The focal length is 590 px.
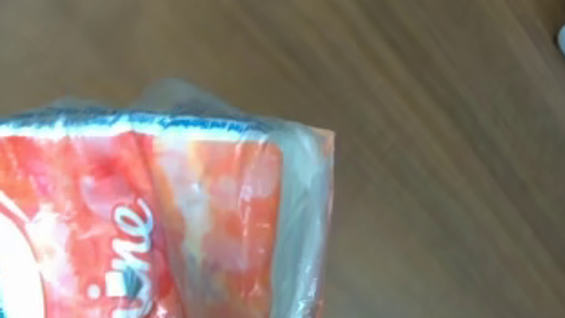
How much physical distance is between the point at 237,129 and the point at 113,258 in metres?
0.031

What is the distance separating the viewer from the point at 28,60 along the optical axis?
226mm

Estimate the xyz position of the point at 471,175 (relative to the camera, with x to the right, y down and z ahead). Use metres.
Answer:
(0.099, 0.009, 0.318)

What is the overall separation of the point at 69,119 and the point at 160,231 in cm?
2.4

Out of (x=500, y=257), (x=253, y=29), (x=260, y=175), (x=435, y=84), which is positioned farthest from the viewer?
(x=500, y=257)

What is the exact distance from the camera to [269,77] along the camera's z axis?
26.7 centimetres

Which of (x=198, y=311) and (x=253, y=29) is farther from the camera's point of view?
(x=253, y=29)

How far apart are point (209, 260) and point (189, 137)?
0.060ft

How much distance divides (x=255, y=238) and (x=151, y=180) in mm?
19

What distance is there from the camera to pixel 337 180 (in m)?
0.286

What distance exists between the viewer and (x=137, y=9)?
0.792 ft

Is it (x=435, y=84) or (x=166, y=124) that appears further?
(x=435, y=84)

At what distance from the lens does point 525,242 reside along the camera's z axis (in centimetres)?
33.9

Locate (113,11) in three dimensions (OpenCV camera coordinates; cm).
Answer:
(-6.9, -6.0, 23.8)

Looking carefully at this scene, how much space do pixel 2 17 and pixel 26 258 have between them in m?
0.158

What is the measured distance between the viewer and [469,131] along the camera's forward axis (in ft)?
1.032

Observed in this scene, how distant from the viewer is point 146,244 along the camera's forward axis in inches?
3.66

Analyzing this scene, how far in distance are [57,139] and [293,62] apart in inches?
7.37

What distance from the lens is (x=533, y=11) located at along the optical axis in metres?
0.323

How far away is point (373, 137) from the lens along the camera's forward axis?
0.958 feet

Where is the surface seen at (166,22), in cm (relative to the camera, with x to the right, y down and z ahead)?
(-4.9, -5.7, 24.7)

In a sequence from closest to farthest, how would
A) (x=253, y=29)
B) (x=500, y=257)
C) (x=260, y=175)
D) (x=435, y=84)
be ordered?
(x=260, y=175), (x=253, y=29), (x=435, y=84), (x=500, y=257)
